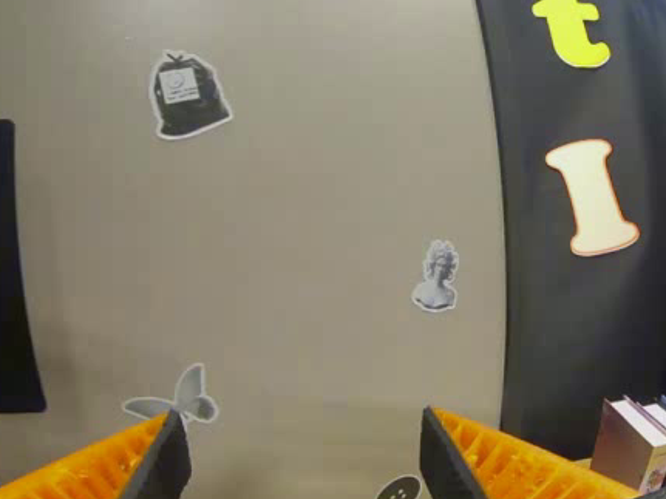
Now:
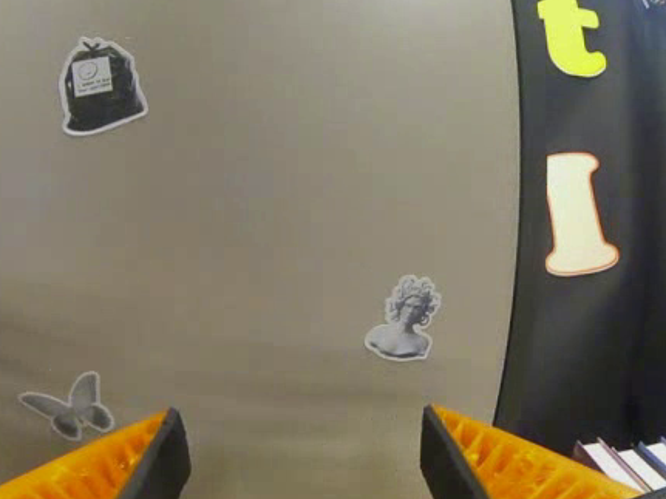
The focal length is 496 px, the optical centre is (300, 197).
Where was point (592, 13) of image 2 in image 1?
[591, 6]
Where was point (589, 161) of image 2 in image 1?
[602, 146]
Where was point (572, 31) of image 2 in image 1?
[574, 25]
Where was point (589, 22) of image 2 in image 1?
[589, 15]
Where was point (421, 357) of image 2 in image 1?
[452, 307]
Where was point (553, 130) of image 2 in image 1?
[562, 122]
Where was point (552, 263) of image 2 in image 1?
[576, 245]
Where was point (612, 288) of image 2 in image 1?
[636, 262]
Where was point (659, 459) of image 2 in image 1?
out of view
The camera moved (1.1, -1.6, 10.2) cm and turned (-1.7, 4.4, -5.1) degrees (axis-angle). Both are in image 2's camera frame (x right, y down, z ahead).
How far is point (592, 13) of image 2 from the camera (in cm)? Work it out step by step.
Same point in image 1: (591, 6)
Lens distortion: too large to triangulate
Depth by eye ≈ 107.9 cm
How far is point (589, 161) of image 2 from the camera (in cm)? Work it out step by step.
Same point in image 1: (602, 146)
Lens distortion: too large to triangulate
Depth by eye ≈ 96.3 cm
